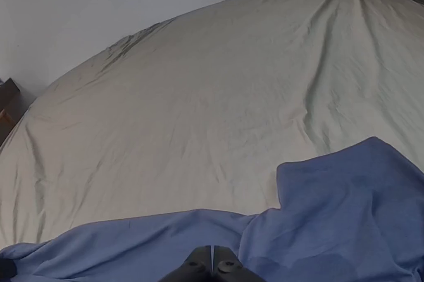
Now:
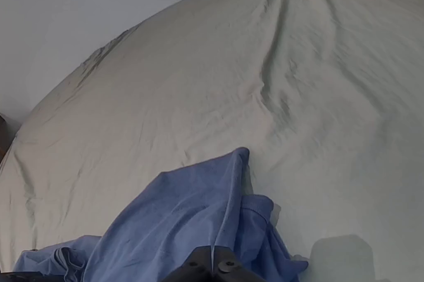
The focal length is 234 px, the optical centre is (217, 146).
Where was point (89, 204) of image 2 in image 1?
[108, 200]
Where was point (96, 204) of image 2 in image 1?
[116, 202]
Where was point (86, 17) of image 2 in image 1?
[120, 3]
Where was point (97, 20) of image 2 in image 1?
[131, 8]
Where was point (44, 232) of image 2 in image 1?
[53, 220]
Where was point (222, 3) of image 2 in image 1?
[263, 15]
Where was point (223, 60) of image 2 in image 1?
[264, 77]
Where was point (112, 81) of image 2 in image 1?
[141, 74]
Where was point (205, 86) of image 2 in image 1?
[245, 101]
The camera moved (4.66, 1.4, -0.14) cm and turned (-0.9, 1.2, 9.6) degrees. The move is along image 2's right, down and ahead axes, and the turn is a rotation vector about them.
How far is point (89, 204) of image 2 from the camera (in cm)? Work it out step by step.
Match in image 1: (108, 200)
Lens distortion: too large to triangulate
Depth ≈ 34.9 cm
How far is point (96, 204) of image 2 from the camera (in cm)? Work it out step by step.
Match in image 1: (116, 202)
Lens distortion: too large to triangulate
Depth ≈ 34.0 cm
